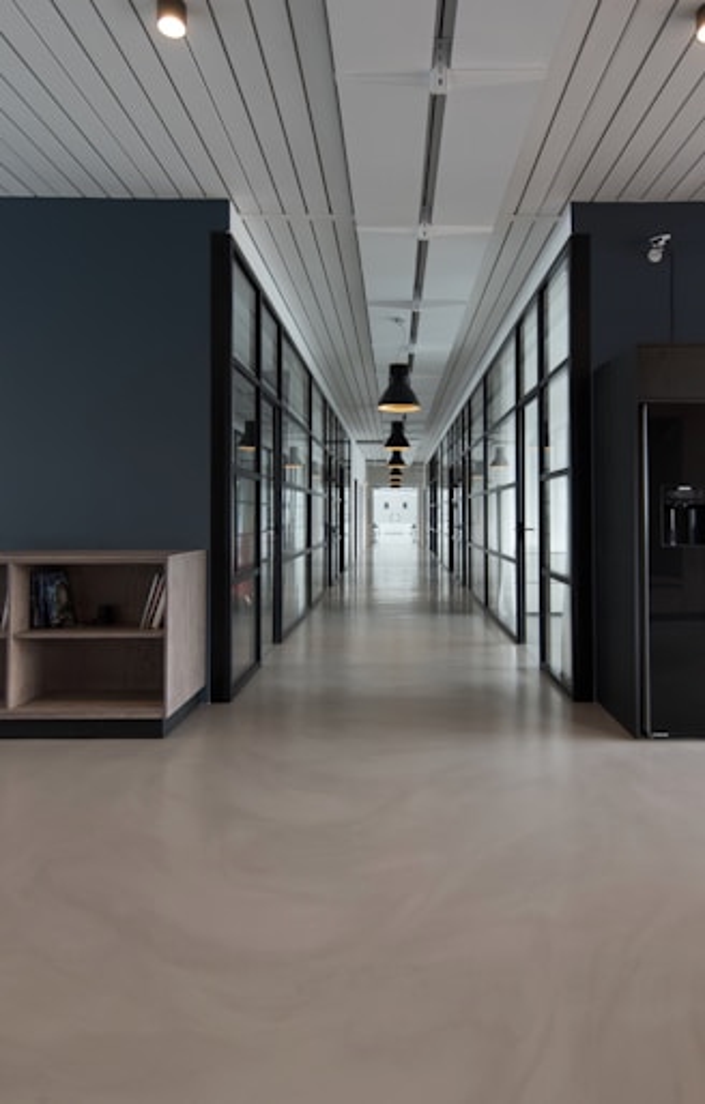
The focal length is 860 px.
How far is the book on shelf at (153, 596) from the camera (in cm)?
513.3
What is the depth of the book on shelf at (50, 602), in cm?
521.9
